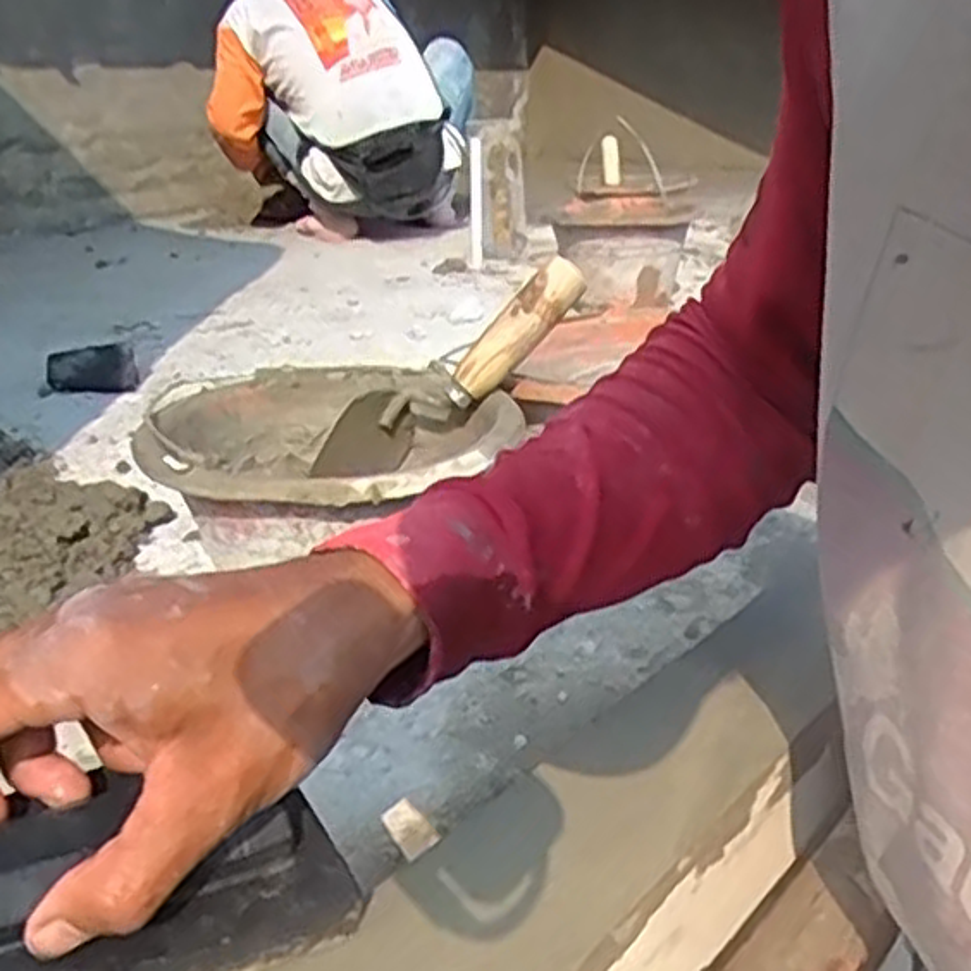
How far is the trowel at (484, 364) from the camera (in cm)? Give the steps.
Opposite edges: (313, 476), (582, 274)
True span ≈ 24.7 cm
Apparent span = sqrt((582 - 313)^2 + (476 - 274)^2) = 336 px
Focal length ≈ 1020 px
Depth = focal length * true span / apparent span = 1020 * 24.7 / 336 = 75.0 cm
